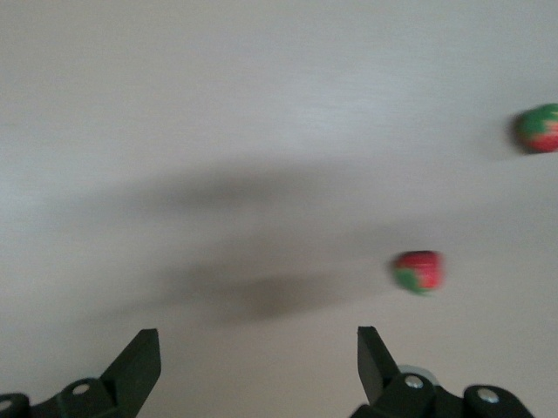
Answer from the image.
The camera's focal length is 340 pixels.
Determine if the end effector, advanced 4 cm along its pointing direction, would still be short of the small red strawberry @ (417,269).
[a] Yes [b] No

[a] Yes

